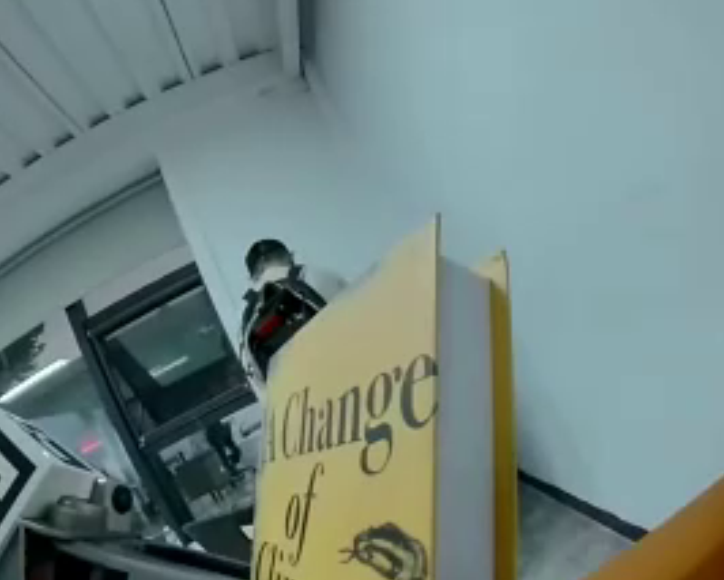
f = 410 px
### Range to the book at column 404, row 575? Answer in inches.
Looks like 3.5in.

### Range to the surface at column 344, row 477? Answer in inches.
Looks like 4.6in.

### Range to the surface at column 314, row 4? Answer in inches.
Looks like 75.3in.

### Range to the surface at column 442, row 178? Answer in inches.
Looks like 55.5in.

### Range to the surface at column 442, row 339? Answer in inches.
Looks like 4.4in.

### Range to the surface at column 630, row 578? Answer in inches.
Looks like 14.2in.

